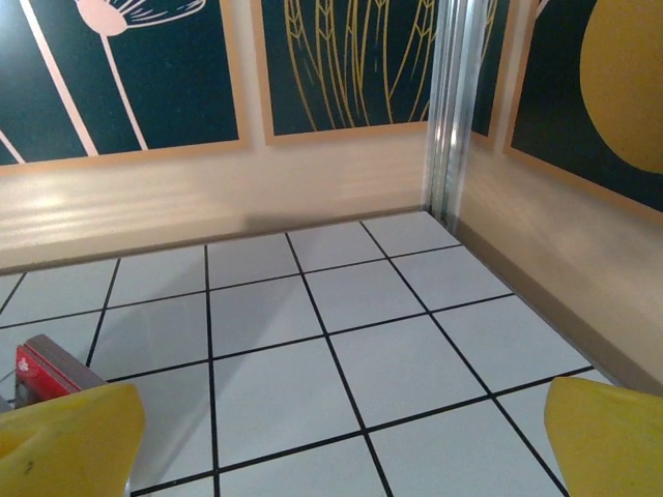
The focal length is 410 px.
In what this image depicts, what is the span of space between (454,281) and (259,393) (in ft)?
0.769

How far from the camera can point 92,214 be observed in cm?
48.8

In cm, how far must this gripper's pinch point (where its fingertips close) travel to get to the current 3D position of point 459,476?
20.9

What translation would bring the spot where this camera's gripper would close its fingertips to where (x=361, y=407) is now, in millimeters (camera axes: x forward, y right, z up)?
(207, 20, -79)

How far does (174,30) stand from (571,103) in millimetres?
407

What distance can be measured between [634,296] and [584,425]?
34.0cm

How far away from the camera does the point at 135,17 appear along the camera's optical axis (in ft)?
1.358

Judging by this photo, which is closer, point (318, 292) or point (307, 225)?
point (318, 292)

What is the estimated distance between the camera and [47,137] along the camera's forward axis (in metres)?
0.440

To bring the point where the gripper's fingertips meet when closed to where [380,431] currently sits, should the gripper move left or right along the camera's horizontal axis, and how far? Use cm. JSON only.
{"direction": "right", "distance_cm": 3.2}

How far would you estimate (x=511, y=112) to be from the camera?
1.517 feet

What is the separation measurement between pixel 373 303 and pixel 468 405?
13.5 cm

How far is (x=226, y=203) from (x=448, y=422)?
0.375 meters

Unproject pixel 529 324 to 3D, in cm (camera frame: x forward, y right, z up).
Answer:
(37.2, 18.2, -6.6)

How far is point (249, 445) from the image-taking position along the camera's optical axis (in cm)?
27.5

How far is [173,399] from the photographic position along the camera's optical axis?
0.309 metres

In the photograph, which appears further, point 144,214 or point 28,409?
point 144,214

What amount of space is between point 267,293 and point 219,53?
0.271 metres

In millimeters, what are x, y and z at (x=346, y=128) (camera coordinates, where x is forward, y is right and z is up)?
(532, 20, 161)

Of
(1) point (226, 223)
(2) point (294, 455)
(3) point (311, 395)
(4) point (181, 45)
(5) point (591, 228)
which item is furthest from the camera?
(1) point (226, 223)

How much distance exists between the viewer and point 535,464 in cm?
26.0

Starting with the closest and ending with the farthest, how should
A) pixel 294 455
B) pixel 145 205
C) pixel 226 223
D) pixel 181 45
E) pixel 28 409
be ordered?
pixel 28 409, pixel 294 455, pixel 181 45, pixel 145 205, pixel 226 223

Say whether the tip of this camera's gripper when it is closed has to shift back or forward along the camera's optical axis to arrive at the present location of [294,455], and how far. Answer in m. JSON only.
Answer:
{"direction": "forward", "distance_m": 0.176}

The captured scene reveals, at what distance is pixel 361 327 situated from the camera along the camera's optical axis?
374 millimetres

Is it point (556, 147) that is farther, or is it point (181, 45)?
point (181, 45)

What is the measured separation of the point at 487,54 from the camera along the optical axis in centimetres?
48.6

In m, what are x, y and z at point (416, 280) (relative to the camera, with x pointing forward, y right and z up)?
(0.436, 0.091, -0.029)
